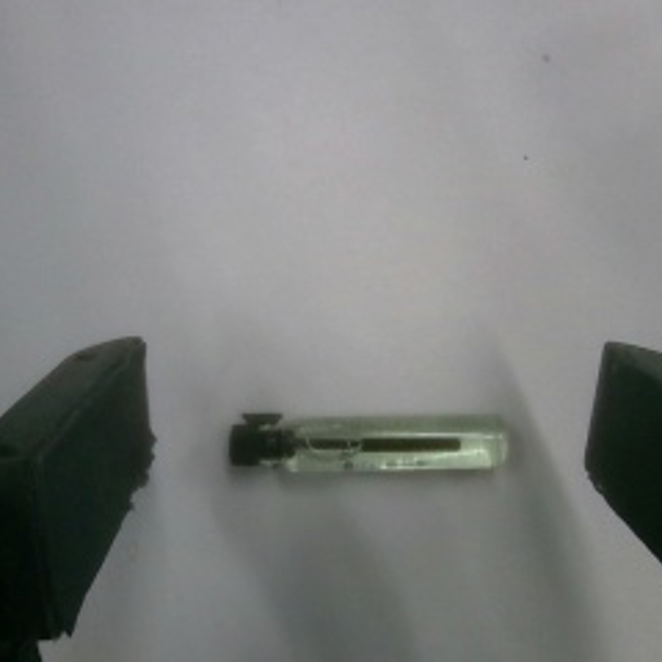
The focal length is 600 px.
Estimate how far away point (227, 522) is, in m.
0.115
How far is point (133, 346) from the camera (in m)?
0.090
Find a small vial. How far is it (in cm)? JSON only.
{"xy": [393, 442], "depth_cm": 11.4}
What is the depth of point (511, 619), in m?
0.110
